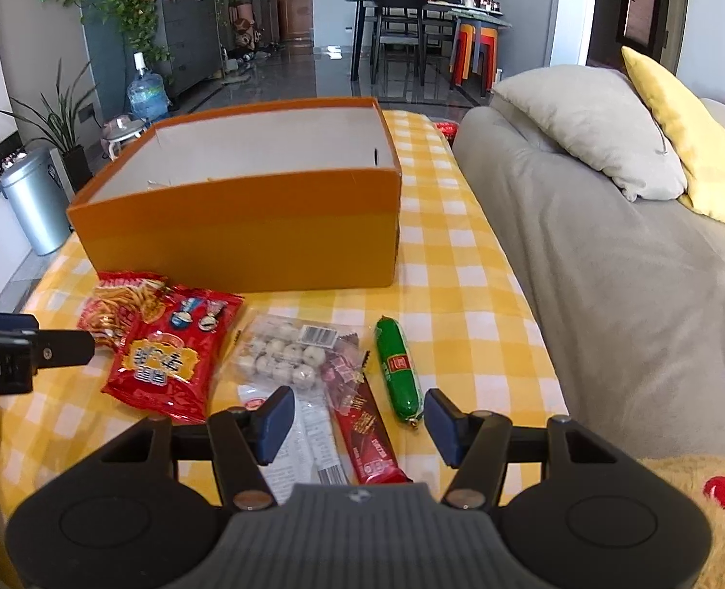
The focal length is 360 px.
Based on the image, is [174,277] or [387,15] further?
[387,15]

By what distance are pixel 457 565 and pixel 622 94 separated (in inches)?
34.56

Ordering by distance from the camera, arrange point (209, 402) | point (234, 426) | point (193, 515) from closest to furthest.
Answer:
point (193, 515) < point (234, 426) < point (209, 402)

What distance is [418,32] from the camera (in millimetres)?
2311

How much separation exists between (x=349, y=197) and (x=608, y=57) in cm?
394.3

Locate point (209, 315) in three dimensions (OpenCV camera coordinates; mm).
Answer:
(-122, 16, 272)

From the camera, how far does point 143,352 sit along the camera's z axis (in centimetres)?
24.0

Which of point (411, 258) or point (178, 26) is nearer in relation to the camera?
point (411, 258)

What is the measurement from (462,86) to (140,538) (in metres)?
3.074

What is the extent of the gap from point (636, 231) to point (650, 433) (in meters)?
0.295

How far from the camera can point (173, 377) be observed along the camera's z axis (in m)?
0.233

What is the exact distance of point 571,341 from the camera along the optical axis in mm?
411

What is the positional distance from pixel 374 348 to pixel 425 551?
0.776ft

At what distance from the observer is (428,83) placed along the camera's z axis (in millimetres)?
2563

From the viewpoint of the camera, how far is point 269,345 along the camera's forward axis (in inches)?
10.18

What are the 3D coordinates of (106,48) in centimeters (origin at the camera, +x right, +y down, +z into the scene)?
(-171.6, -168.9, 154.6)

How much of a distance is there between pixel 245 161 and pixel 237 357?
29.8cm

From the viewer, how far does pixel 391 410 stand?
240 mm

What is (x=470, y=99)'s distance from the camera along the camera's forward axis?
228.4cm

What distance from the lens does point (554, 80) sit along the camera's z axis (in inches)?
22.82

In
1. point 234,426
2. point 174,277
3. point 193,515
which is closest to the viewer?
point 193,515

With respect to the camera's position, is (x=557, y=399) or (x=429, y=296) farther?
(x=429, y=296)

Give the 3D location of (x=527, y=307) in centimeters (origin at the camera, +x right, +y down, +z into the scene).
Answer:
(15.6, 1.1, 31.9)
